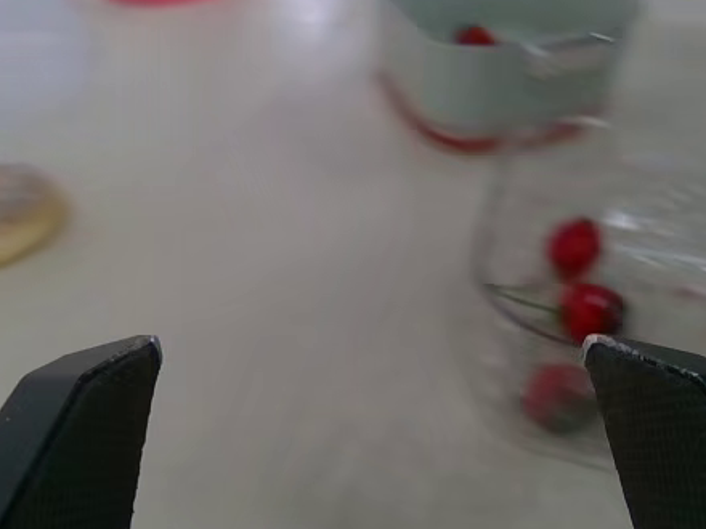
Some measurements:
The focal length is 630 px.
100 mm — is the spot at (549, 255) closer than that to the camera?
No.

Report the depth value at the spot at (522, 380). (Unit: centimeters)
About 28.3 cm from the camera.

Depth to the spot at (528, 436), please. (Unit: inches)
It's roughly 10.2 in from the lens.

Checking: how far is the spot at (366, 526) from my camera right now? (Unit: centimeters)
The camera is 23.2 cm from the spot at (366, 526).

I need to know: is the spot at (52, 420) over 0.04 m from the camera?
Yes.

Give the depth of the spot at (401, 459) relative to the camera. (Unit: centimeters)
25.4 cm.

